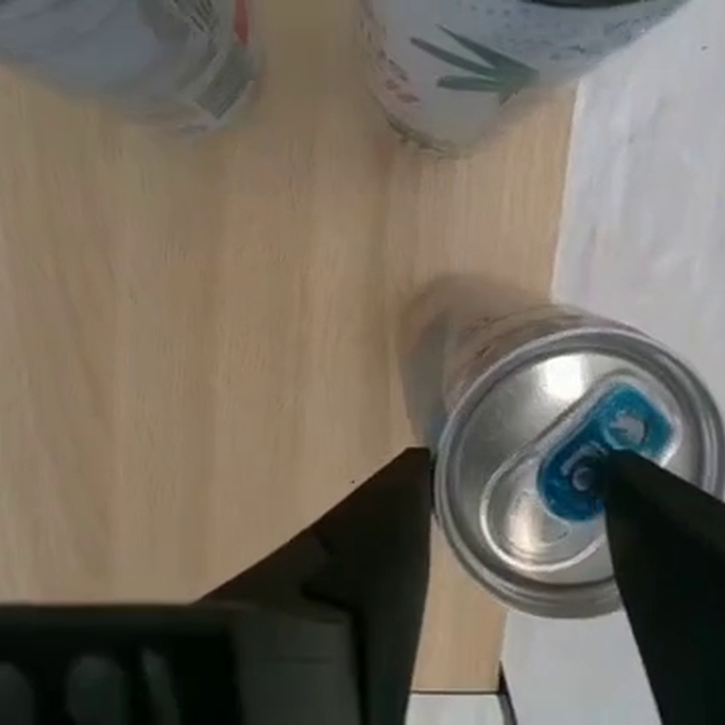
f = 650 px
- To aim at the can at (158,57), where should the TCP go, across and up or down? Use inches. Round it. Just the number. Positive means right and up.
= [-3, 3]
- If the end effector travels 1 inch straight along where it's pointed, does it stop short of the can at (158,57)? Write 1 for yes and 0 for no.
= 1
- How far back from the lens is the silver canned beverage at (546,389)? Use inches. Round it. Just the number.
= 4
